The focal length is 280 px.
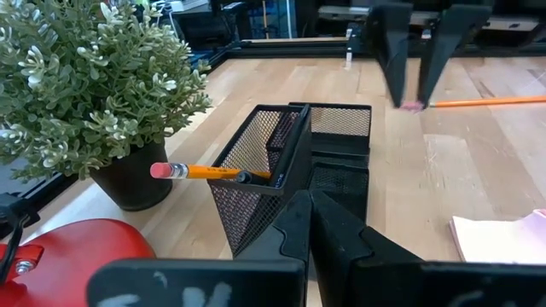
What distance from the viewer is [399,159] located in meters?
0.33

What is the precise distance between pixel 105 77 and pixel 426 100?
0.25 m

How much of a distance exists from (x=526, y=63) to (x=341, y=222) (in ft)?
2.19

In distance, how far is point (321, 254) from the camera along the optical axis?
0.265 feet

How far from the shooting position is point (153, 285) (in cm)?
3.6

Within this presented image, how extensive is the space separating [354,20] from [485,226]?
213 mm

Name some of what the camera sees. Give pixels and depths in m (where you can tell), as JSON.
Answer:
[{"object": "black mesh organizer", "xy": [333, 127]}, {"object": "orange pencil", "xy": [213, 172], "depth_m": 0.165}]

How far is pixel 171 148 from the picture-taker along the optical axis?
40.2cm

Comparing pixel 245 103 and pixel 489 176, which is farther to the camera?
pixel 245 103

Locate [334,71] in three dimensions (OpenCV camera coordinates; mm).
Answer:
(126, -182, 585)

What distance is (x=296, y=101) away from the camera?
485 millimetres

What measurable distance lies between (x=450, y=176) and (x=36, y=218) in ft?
1.34

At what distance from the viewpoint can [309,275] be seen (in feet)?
0.71

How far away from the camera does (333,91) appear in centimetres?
50.2

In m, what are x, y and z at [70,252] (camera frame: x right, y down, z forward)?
(-0.171, 0.080, 0.228)

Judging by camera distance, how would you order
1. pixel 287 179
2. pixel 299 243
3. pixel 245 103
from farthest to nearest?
pixel 245 103, pixel 287 179, pixel 299 243

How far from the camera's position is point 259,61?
0.69 metres

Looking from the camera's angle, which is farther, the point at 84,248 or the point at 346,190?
the point at 346,190
